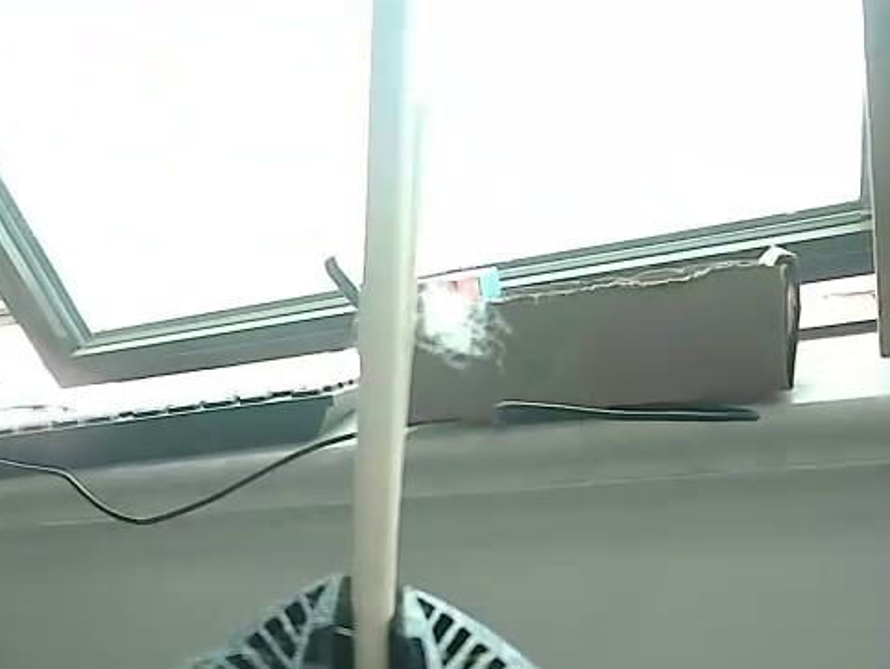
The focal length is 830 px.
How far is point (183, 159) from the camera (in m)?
0.772
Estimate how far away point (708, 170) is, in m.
0.675
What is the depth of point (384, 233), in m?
0.114
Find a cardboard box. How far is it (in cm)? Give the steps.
Pixel: (700, 333)
Opposite edges: (593, 284), (612, 404)
Apparent size = √((612 - 593)² + (404 - 284)²) = 121 px
Actual size ≈ 5.0 cm
Depth = focal length × actual size / apparent size = 830 × 5.0 / 121 = 34.3 cm
